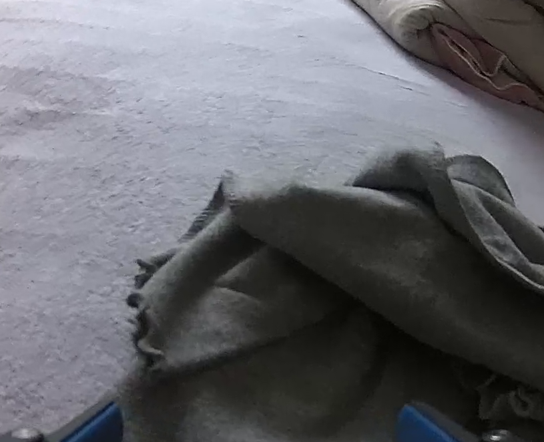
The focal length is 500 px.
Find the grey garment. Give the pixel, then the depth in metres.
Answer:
[371,286], 0.198 metres

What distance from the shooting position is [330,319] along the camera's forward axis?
0.701 ft

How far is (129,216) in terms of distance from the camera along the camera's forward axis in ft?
0.84

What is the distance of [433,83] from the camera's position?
578 millimetres

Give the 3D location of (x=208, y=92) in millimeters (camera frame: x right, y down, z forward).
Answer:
(-49, -103, 386)

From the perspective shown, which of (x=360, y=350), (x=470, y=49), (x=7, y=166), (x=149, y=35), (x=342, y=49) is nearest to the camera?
(x=360, y=350)

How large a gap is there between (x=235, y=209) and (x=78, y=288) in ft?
0.26

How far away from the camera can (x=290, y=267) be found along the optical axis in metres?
0.21

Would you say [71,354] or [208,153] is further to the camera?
[208,153]

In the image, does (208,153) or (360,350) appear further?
(208,153)

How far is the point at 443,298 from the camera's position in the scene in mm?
193

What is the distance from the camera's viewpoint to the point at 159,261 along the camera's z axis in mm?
209

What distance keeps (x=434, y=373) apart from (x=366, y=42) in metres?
0.52

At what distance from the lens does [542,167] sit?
491 mm

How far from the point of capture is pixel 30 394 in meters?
0.17

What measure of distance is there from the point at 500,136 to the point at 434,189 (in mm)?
369

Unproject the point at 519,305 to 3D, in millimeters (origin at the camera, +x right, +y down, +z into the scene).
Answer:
(104, 32, 188)

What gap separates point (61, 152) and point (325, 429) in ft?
0.72
